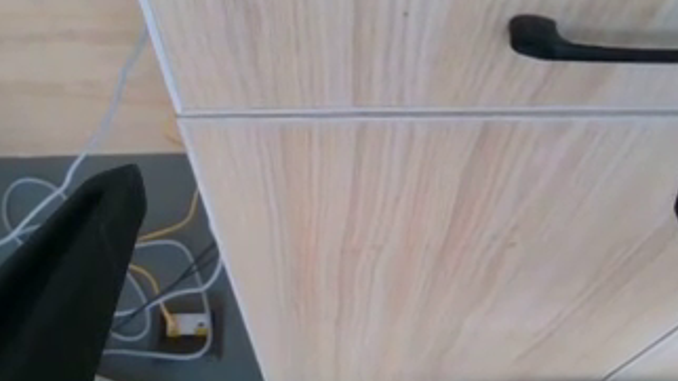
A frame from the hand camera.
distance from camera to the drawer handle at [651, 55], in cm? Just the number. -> 30.4
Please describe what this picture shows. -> The picture shows the front of a light wood-grain cabinet with a black handle, beside a grey floor with tangled white, yellow and black cables, and a dark gripper finger at the left edge.
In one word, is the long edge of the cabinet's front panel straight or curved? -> Straight
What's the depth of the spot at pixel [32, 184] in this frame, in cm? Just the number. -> 116.5
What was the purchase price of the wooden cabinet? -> The photo cannot show that.
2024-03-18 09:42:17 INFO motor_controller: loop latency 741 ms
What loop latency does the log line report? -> 741 ms
